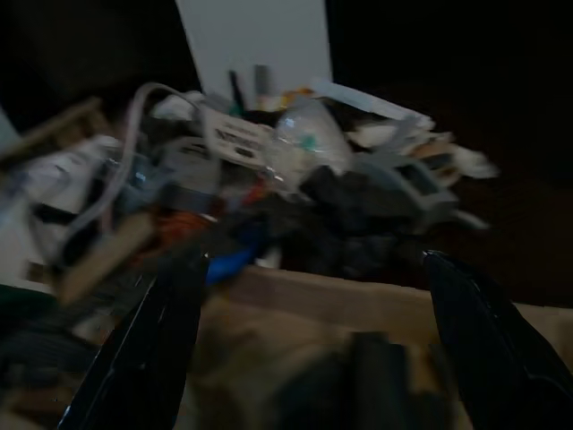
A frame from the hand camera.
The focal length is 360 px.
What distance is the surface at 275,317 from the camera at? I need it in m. The camera is 0.28 meters from the surface at 275,317.
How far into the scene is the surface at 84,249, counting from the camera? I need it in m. It's about 0.33 meters away.
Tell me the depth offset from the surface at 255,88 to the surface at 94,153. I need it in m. Depth difference is -0.40 meters.
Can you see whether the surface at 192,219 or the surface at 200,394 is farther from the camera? It's the surface at 192,219.
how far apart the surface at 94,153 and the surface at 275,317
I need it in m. Somewhere around 0.29 meters.
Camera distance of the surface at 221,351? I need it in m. 0.26 meters, roughly.
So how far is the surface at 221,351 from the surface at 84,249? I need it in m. Close to 0.16 meters.
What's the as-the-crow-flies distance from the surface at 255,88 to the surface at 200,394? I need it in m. Somewhere around 0.71 meters.
